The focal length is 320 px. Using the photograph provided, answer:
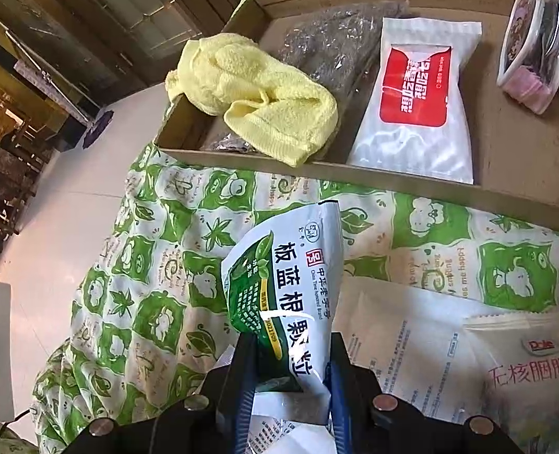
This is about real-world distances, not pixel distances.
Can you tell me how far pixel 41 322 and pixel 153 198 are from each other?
1730 mm

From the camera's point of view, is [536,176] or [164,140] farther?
[164,140]

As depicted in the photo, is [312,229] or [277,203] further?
[277,203]

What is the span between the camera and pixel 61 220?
5.500ft

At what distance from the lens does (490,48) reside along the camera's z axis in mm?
176

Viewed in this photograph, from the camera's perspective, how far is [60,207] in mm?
1768

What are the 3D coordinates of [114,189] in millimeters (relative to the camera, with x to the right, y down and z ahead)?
(-791, -193, 1404)

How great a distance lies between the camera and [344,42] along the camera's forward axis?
0.21m

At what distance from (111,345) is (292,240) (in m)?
0.19

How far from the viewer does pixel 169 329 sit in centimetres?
20.8

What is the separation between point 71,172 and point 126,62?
853 mm

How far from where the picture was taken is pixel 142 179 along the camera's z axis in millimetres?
297

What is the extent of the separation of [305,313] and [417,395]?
7.3 centimetres

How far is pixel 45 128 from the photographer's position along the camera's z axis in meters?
1.98

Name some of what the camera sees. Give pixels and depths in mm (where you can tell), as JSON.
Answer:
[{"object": "yellow towel", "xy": [263, 99], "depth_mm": 191}, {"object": "red-and-white pouch", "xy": [419, 104], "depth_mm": 158}, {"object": "small pink-edged pack", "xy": [537, 47]}, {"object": "Dole snack packet", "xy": [539, 365], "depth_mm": 90}, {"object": "shallow cardboard tray", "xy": [534, 167], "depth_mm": 141}, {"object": "green-and-white medicine sachet", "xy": [289, 287], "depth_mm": 111}]

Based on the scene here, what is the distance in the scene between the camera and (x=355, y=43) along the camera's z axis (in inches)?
7.90

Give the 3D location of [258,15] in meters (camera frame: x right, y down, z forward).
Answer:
(-0.025, -0.230, 0.296)

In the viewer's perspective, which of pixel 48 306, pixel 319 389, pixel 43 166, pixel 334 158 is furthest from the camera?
pixel 43 166
